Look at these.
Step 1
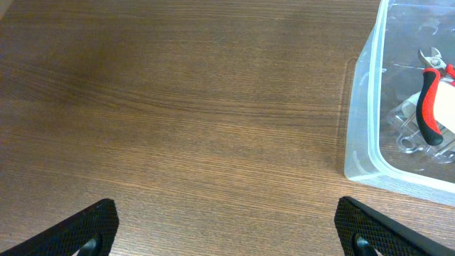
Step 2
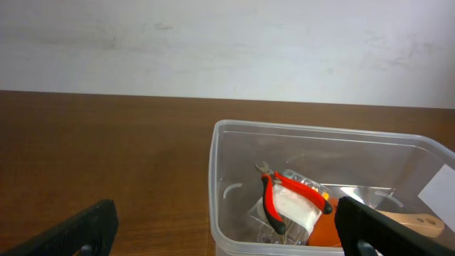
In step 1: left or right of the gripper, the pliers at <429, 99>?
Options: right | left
right
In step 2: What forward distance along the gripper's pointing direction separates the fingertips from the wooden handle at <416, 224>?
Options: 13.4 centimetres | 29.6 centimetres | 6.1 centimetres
13.4 centimetres
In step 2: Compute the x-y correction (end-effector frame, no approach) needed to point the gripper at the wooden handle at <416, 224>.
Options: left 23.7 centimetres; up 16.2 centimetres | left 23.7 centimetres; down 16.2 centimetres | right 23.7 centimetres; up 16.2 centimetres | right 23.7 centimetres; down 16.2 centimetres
right 23.7 centimetres; down 16.2 centimetres
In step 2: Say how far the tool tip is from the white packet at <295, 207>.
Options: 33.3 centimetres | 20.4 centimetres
20.4 centimetres
